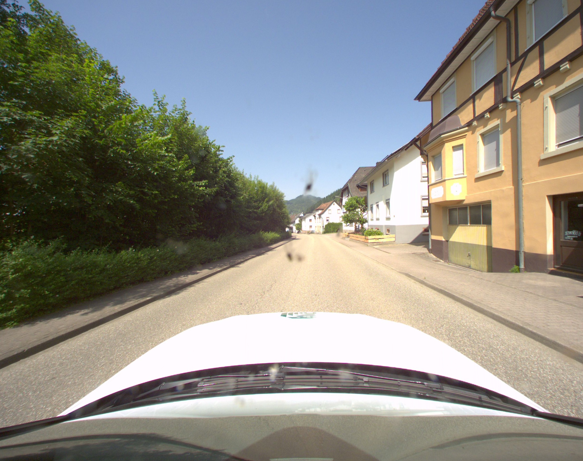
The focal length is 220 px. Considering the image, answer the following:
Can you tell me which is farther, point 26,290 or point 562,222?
point 562,222

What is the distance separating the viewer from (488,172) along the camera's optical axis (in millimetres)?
8359

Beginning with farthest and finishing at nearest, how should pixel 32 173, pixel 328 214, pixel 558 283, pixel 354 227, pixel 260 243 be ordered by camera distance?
pixel 328 214 > pixel 354 227 > pixel 260 243 > pixel 32 173 > pixel 558 283

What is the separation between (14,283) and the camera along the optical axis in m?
4.07

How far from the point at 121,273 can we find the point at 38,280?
6.14 ft

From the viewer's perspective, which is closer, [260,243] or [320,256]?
[320,256]

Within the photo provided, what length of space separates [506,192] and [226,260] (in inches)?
510

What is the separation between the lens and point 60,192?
605cm

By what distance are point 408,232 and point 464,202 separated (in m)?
9.16

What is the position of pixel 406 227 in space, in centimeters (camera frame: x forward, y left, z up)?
(1857, -944, 18)

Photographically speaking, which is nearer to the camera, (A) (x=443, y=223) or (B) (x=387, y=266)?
(B) (x=387, y=266)

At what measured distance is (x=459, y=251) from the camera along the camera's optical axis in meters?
10.6

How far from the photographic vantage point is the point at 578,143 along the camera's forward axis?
5499 mm

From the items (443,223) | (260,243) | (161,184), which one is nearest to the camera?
(161,184)

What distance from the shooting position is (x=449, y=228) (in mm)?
11364

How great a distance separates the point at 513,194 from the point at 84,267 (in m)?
12.7

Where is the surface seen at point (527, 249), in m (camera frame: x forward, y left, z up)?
(6.95, -7.40, -0.65)

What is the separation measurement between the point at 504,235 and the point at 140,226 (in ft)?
47.3

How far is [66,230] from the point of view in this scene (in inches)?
294

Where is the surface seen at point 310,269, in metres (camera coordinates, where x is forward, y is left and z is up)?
(8.66, -0.58, -1.59)

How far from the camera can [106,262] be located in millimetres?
5726

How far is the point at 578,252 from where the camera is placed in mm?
5770

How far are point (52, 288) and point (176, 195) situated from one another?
248 inches
